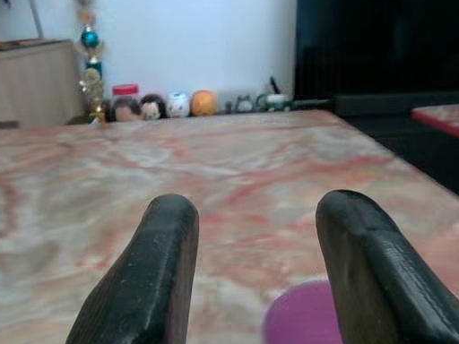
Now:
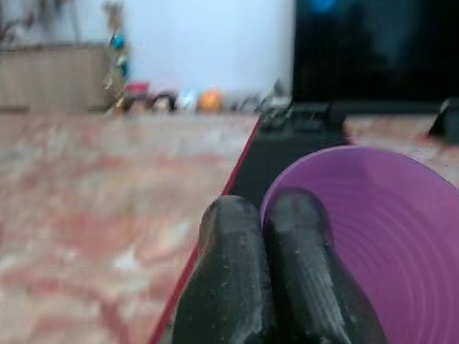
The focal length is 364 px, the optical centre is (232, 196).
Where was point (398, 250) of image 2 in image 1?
out of view
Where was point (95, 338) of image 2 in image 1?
out of view
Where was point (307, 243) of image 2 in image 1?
on the gripper
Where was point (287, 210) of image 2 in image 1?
on the gripper
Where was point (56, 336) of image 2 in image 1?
out of view
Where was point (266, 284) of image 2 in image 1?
on the gripper
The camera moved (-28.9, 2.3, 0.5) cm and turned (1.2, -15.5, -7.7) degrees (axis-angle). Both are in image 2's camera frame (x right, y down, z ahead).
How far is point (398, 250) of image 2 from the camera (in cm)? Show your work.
In image 1: out of view, so can't triangulate
Estimated depth ≈ 12.8 cm
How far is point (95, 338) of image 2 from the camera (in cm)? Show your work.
In image 1: out of view, so can't triangulate
Estimated depth ≈ 26.3 cm
